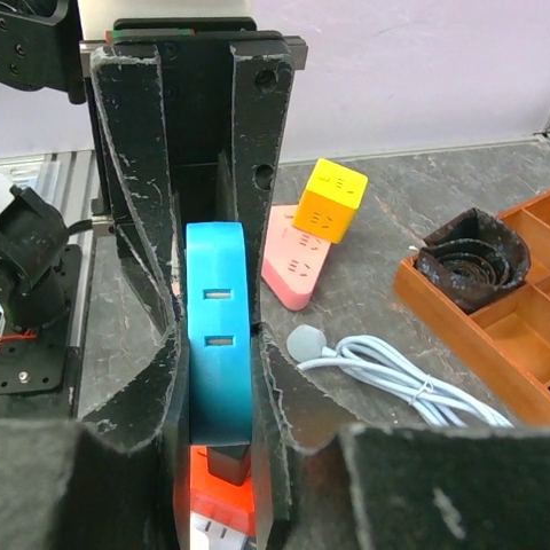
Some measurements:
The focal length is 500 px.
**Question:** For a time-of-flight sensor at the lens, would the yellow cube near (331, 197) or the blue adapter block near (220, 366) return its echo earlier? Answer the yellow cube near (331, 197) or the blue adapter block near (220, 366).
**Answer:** the blue adapter block

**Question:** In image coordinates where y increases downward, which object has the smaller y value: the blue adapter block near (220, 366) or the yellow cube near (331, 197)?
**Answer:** the yellow cube

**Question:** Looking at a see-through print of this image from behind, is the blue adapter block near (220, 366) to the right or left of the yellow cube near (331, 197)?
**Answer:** right

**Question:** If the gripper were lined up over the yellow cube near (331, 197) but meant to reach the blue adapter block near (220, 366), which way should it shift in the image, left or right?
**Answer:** left

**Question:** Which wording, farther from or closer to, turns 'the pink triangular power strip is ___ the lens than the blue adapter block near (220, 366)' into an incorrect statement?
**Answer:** closer to

